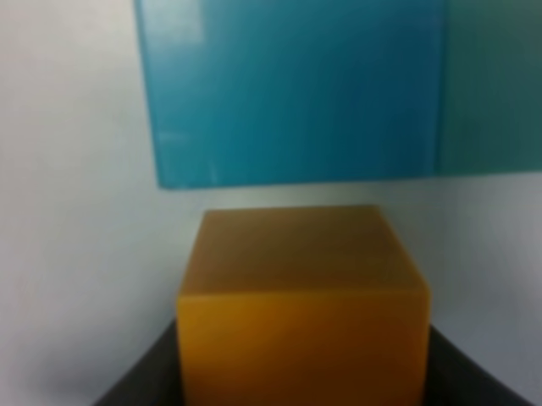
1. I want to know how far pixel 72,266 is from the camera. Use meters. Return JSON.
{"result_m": 0.123}
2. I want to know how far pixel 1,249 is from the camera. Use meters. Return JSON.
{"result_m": 0.120}
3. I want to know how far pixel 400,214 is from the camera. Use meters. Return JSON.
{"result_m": 0.120}
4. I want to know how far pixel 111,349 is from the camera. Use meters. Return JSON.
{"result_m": 0.098}
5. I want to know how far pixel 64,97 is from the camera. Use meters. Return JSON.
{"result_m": 0.110}
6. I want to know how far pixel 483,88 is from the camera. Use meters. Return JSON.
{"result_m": 0.107}
